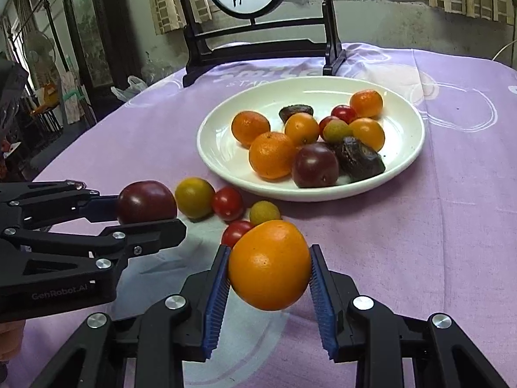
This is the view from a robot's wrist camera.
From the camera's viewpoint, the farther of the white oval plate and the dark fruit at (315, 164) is the white oval plate.
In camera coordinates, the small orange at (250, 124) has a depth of 28.4 centimetres.
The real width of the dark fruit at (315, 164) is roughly 3.6 centimetres.
